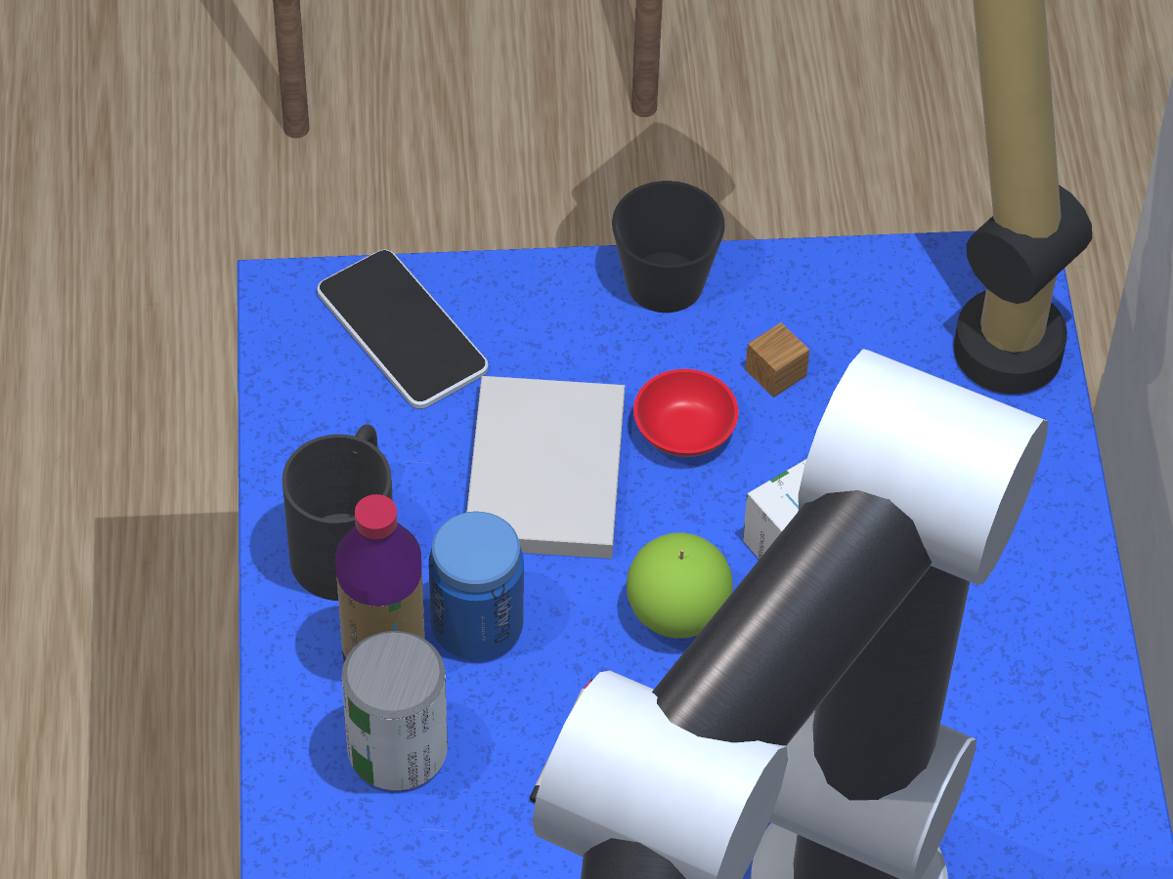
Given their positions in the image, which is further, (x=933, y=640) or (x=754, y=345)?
(x=754, y=345)

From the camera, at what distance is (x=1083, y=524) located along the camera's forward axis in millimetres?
2637

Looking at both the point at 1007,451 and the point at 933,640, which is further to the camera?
the point at 933,640

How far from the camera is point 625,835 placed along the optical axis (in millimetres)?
1952

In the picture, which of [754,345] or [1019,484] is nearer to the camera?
[1019,484]

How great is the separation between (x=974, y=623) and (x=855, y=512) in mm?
624

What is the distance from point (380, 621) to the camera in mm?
2464

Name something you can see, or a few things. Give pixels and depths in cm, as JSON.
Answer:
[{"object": "bottle", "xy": [378, 575], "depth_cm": 242.6}, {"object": "box", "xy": [549, 462], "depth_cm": 263.9}]

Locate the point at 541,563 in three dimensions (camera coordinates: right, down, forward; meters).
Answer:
(-0.035, 0.095, 2.607)

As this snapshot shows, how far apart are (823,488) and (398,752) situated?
1.825 ft

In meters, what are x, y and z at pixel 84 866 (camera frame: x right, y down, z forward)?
(-0.466, 0.397, 3.134)

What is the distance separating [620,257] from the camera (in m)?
2.724

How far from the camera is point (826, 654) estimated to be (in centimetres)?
197.6

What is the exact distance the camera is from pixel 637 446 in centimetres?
267.4

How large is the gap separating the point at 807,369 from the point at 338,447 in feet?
1.335

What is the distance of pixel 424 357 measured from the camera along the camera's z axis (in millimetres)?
2712

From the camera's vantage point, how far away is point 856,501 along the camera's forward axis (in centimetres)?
198.3

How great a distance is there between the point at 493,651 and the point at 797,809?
356mm
